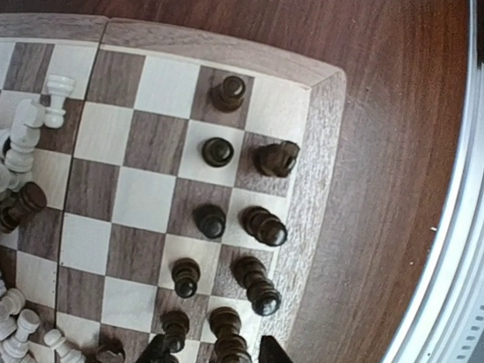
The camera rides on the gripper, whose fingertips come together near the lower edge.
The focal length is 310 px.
Q: fingertip offset to the board at 123,173 in gripper frame? A rough figure will do.

5 centimetres to the left / 3 centimetres up / 8 centimetres forward.

